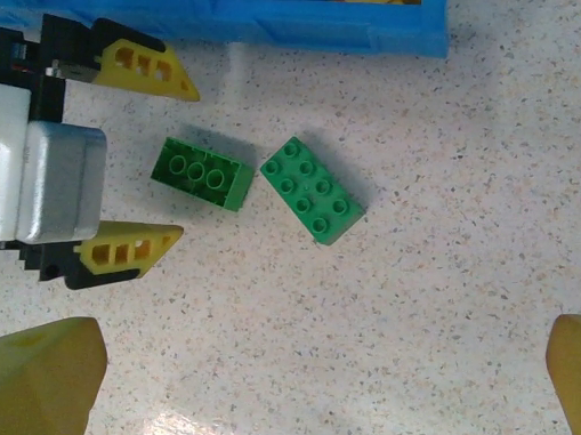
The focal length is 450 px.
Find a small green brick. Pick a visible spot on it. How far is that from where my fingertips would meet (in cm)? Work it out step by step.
Where the fingertips would meet: at (324, 339), depth ≈ 9.3 cm
Small green brick: at (301, 180), depth ≈ 27.4 cm
Forward = object depth − fingertip depth = 27.4 − 9.3 = 18.1 cm
Right of the fingertips ≈ -1.1 cm
Down from the fingertips ≈ -3.0 cm
Distance = √(forward² + right² + down²) = √(18.1² + (-1.1)² + (-3.0)²) = 18.4 cm
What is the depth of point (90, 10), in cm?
31.4
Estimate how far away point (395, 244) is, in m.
0.27
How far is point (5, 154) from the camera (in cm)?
15.6
